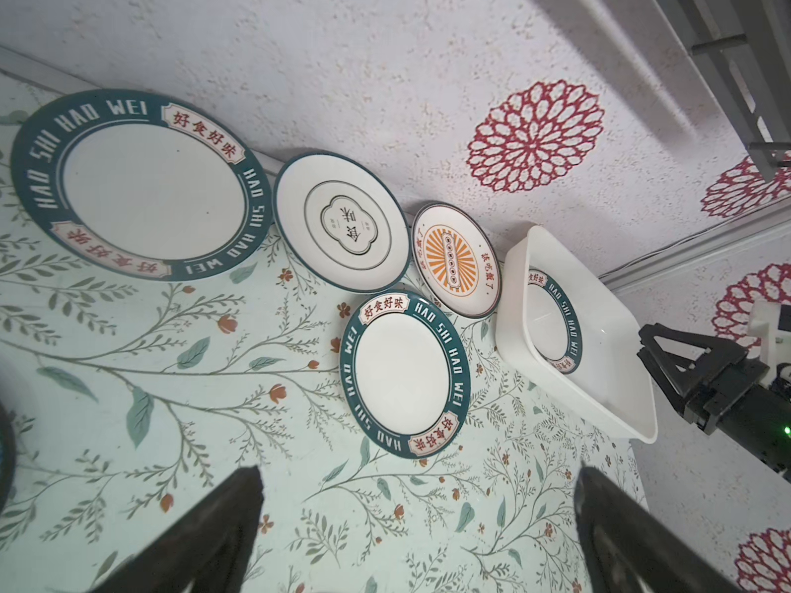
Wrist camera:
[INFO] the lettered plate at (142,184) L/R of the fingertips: left
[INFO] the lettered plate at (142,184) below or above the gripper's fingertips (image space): above
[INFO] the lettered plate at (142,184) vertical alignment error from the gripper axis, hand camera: 1.5 in up
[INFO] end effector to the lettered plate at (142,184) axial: 9.9 in
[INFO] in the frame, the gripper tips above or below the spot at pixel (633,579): above
